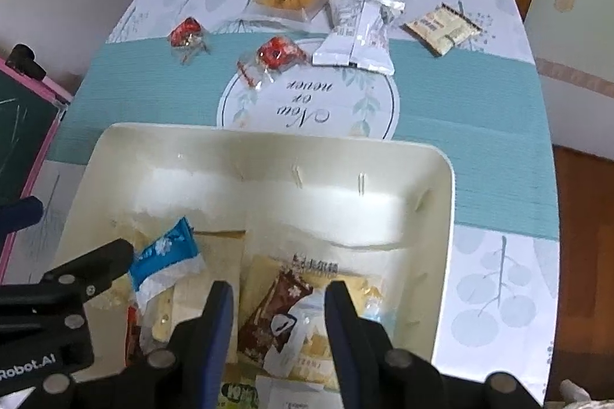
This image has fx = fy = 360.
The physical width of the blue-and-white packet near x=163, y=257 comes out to 4 cm.
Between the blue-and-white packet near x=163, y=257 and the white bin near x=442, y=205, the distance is 22 cm.
